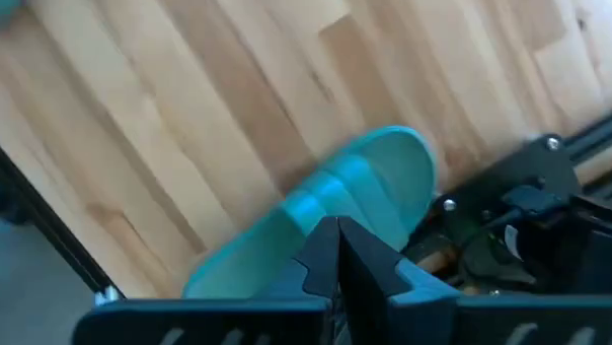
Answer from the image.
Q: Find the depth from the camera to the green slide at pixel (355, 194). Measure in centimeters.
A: About 25.4 cm.
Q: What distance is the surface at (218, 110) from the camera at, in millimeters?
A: About 286 mm.
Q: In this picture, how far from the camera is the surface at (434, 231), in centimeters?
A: About 29.4 cm.
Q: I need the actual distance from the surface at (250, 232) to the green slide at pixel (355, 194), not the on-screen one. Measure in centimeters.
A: About 10.0 cm.
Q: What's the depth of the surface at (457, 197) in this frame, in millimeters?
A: About 289 mm.
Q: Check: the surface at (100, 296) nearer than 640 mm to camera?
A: Yes.
